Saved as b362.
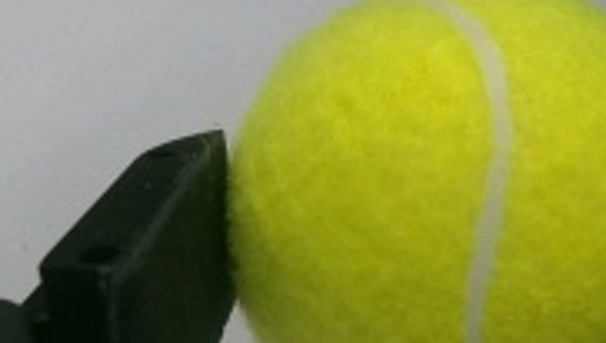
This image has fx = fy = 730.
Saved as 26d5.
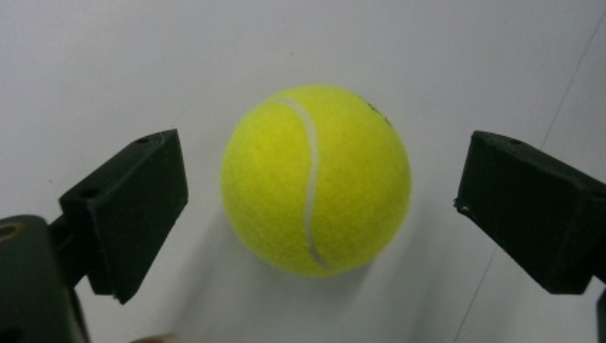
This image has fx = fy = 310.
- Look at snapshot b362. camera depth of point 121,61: 286 mm
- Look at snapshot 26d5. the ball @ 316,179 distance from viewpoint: 81 mm
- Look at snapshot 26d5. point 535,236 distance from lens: 72 mm
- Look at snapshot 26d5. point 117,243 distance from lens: 66 mm
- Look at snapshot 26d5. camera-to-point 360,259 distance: 94 mm
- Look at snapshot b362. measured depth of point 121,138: 264 mm
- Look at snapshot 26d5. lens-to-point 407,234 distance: 144 mm
